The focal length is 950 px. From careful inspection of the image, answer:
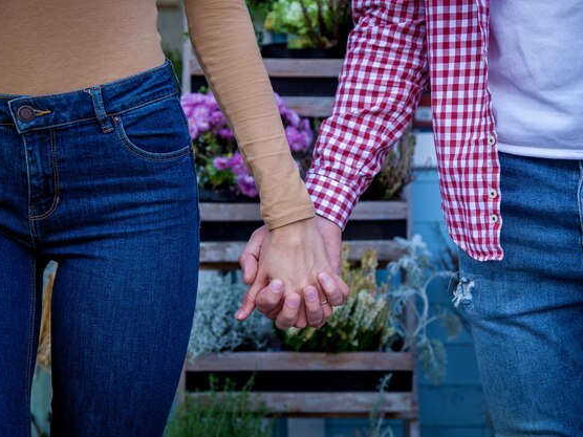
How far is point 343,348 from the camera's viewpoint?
322cm

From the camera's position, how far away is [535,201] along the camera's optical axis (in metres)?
1.61

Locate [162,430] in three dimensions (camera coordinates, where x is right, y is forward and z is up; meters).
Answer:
(-0.22, 1.59, -0.35)

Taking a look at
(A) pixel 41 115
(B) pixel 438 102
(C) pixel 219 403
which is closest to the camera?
(A) pixel 41 115

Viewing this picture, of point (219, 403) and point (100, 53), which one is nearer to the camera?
point (100, 53)

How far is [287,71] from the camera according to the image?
134 inches

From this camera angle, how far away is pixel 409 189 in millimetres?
3411

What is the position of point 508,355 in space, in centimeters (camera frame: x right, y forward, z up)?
(38, 167, -24)

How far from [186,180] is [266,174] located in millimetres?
143

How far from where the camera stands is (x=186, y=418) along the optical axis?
3.11 metres

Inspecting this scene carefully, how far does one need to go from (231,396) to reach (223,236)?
0.55m

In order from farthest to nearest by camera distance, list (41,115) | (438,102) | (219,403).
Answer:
(219,403)
(438,102)
(41,115)

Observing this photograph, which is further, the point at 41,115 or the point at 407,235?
the point at 407,235

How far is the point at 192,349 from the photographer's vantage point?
127 inches

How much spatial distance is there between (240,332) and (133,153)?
1.96 m

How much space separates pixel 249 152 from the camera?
163 centimetres

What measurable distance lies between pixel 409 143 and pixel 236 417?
1163 mm

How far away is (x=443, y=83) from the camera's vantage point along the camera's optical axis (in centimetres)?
172

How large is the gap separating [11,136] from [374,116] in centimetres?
71

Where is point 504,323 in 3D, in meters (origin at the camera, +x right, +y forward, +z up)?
(0.37, 1.68, -0.18)

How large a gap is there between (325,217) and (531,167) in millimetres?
390

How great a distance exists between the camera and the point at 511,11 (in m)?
1.60

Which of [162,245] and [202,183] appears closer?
[162,245]
